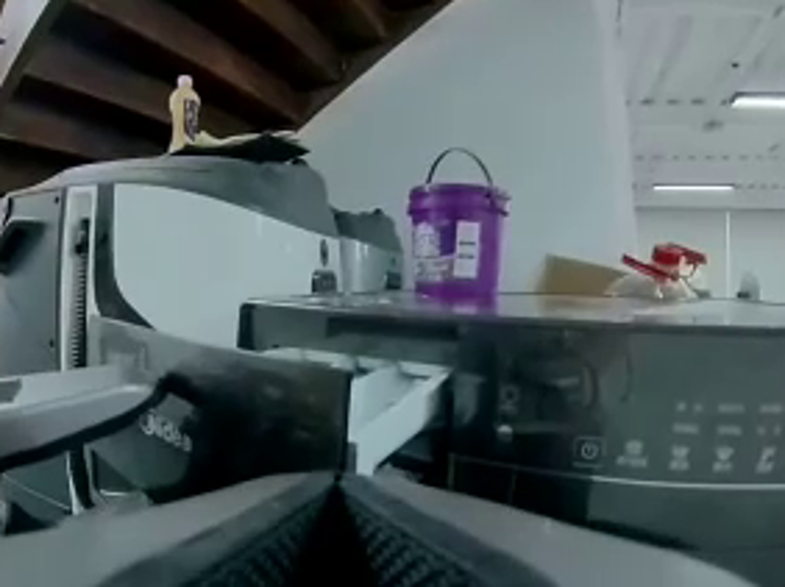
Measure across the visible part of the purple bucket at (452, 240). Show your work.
True size: about 13.9 cm
Opposite edges: (413, 225), (502, 225)
Size in the image = 502 - 413 = 89 px
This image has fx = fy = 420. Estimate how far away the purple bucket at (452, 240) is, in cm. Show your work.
Distance from the camera = focal length * true size / size in the image = 420 * 13.9 / 89 = 65.6 cm
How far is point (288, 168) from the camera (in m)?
0.742
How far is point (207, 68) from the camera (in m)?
1.419
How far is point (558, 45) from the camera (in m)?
1.525
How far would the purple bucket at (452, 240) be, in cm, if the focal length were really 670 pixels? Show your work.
Distance from the camera = focal length * true size / size in the image = 670 * 13.9 / 89 = 104.6 cm
